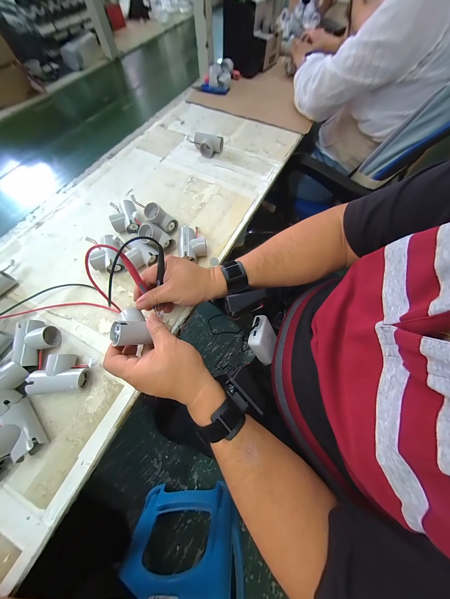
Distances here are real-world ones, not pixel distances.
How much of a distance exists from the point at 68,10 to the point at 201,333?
4.604ft

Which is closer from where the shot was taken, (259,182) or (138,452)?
(259,182)

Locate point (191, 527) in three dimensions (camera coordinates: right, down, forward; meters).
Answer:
(-0.139, 0.950, 0.805)

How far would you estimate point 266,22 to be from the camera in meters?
0.67

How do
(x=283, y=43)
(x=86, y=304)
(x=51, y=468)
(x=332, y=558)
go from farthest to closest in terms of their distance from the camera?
(x=283, y=43) → (x=86, y=304) → (x=51, y=468) → (x=332, y=558)

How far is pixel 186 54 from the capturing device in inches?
35.17

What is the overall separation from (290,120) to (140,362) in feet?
2.94

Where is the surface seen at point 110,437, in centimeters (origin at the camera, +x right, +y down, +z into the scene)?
(-16.7, 20.2, 28.2)

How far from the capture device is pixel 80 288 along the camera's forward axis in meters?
0.37

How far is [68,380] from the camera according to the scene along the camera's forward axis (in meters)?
0.28

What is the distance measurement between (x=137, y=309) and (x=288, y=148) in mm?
605

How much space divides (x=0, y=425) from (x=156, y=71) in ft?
4.84

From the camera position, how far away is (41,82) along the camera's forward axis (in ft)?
2.27

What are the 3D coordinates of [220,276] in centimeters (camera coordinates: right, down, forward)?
(-0.7, -3.7, 30.8)

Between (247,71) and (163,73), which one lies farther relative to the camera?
(163,73)

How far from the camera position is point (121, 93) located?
86.0 cm

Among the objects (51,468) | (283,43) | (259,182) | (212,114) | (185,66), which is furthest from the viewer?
(185,66)

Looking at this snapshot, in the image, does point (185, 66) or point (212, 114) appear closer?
point (212, 114)

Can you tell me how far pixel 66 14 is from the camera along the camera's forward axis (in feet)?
2.33

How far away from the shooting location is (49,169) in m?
0.74

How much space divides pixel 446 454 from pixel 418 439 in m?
0.02

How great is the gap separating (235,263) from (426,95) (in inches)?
28.53

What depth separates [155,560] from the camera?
75.8 cm
